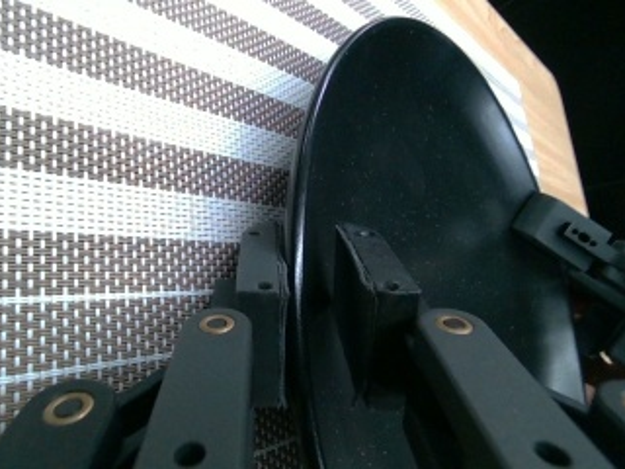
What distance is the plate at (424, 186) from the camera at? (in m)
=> 0.177 m
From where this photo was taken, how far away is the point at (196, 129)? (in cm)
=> 10.2 cm
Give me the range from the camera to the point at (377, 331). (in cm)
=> 7.3 cm
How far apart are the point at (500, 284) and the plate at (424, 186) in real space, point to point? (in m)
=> 0.067 m
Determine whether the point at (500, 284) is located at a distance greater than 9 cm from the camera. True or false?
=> true
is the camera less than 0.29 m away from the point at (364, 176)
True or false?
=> true
